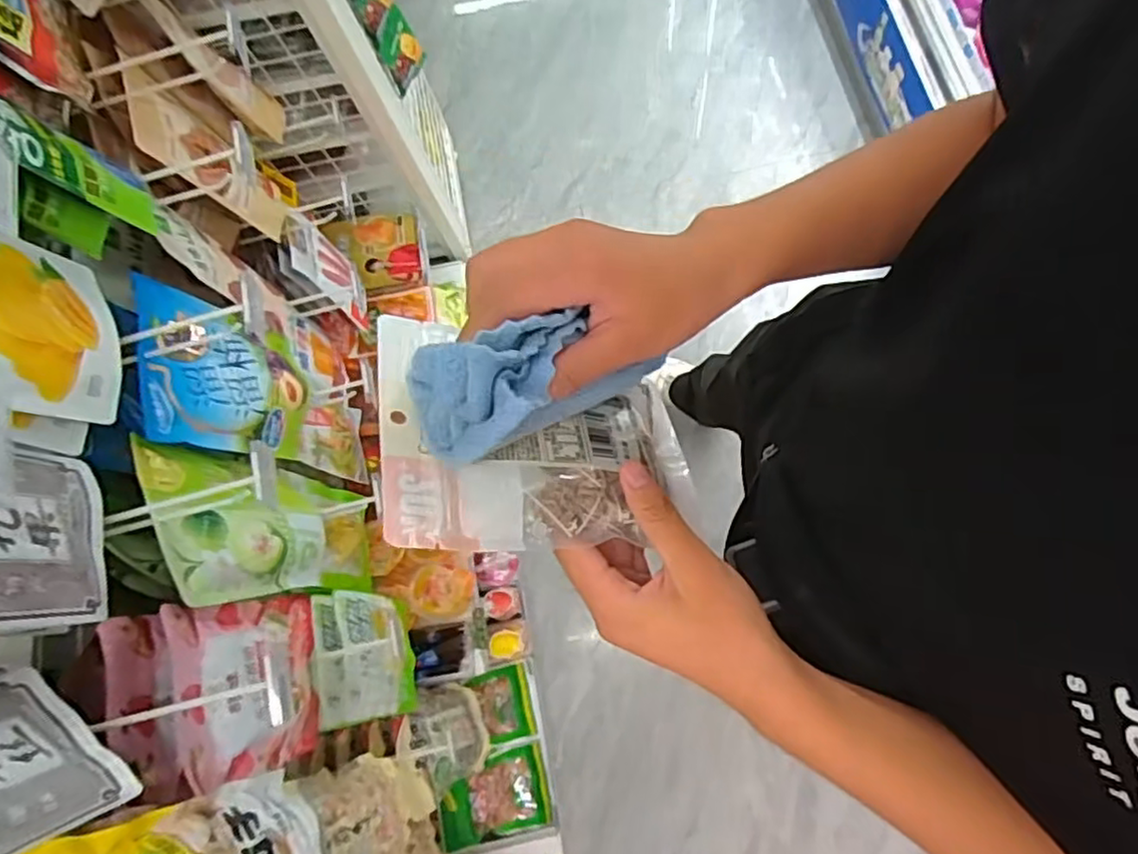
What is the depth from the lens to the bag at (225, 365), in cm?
77.7
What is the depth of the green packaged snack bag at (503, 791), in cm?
127.1
